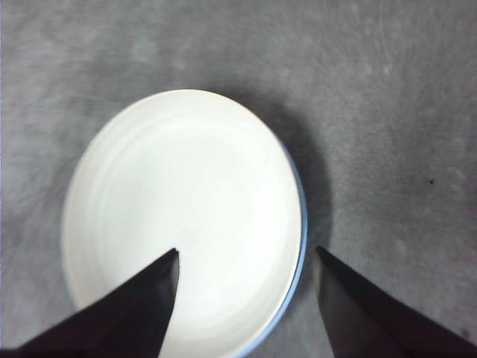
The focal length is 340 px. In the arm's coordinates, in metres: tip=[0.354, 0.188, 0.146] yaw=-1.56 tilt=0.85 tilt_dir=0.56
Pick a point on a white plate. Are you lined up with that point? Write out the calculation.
White plate: at (186, 215)
Spot straight below the gripper: (334, 274)
Gap right in the picture ≈ -0.114 m
Gap up in the picture ≈ 0.046 m
Picture right, in the arm's axes = (cos(yaw), sin(yaw)) = (cos(-1.56), sin(-1.56)) = (0.011, -1.000)
Picture up, in the arm's axes = (-sin(yaw), cos(yaw)) = (1.000, 0.011)
Move = gap right · picture right + gap up · picture up = -0.114 · (0.011, -1.000) + 0.046 · (1.000, 0.011) = (0.045, 0.115) m
Goal = tip + move = (0.354, 0.188) + (0.045, 0.115) = (0.399, 0.303) m
Distance to move = √(0.045² + 0.115²) = 0.123 m
Lined up (within 0.02 m)? 0.123 ≥ 0.02, so no
